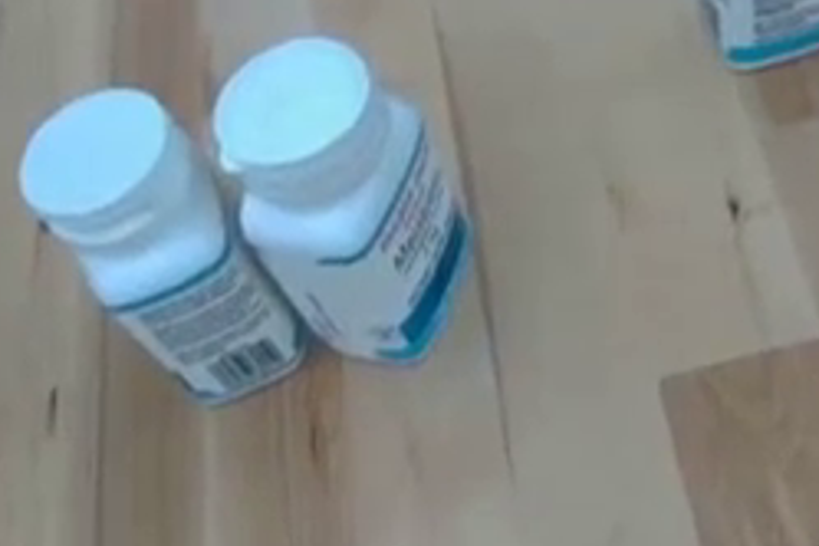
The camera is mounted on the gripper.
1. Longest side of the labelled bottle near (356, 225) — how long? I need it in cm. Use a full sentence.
The longest side of the labelled bottle near (356, 225) is approximately 9.1 centimeters.
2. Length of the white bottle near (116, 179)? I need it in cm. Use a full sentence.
At its longest, the white bottle near (116, 179) measures roughly 8.9 centimeters.
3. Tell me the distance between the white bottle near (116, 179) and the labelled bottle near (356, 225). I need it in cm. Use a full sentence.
In the real scene, the white bottle near (116, 179) and the labelled bottle near (356, 225) are separated by 5.6 centimeters, point to point.
